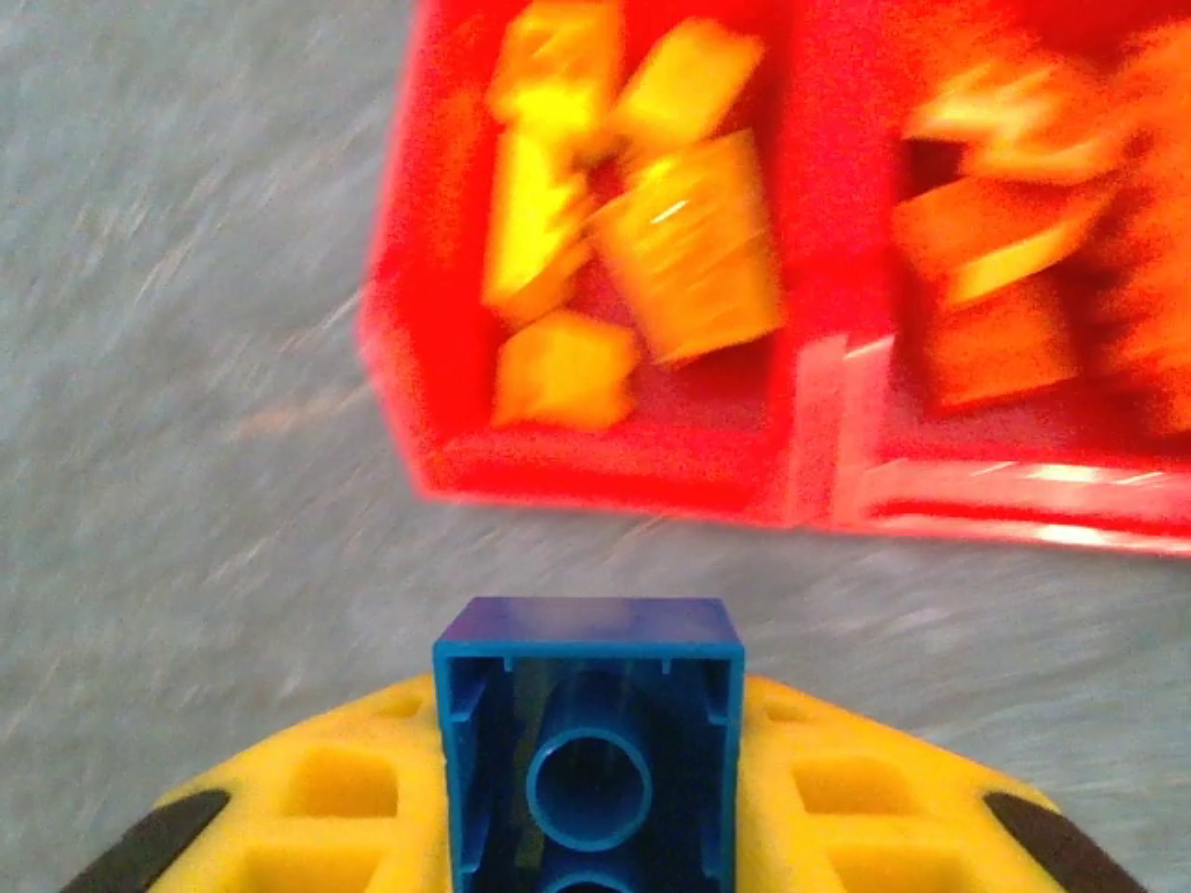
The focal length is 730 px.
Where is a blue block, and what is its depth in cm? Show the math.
Position in the image: (588, 711)
Endpoints: (443, 745), (737, 745)
Size in pixels = 737 - 443 = 294 px
Real size ≈ 2.9 cm
Distance from the camera = focal length * real size / size in pixels = 730 * 2.9 / 294 = 7.2 cm
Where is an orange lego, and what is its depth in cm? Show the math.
Position in the image: (564, 371)
Endpoints: (499, 365), (629, 373)
Size in pixels = sqrt((629 - 499)^2 + (373 - 365)^2) = 130 px
Real size ≈ 4.4 cm
Distance from the camera = focal length * real size / size in pixels = 730 * 4.4 / 130 = 24.7 cm
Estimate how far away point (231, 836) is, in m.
0.06
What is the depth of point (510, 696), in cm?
8.8
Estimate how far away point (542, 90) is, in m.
0.24
